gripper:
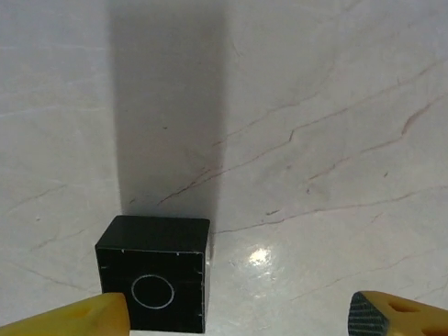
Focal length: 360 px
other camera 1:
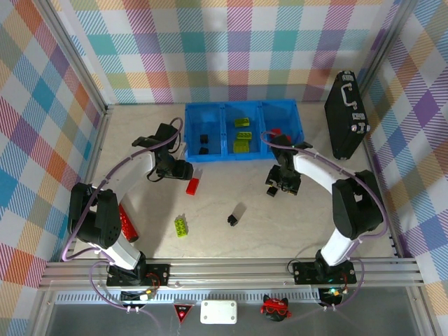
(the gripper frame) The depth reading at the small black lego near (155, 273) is 11 centimeters.
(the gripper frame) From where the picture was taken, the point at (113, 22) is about 10 centimeters away.
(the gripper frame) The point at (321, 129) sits 11 centimeters from the camera.
